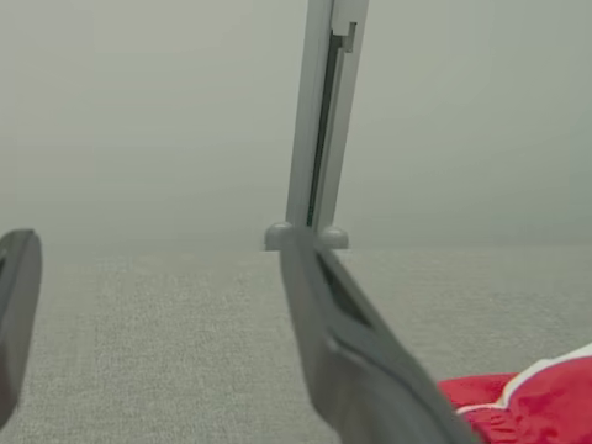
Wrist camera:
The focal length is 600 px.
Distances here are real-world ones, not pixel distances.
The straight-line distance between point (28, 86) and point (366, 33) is 16 inches.
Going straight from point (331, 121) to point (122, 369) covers 20 inches.
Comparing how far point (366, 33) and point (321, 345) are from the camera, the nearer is point (321, 345).
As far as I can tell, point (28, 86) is 26 inches from the camera.
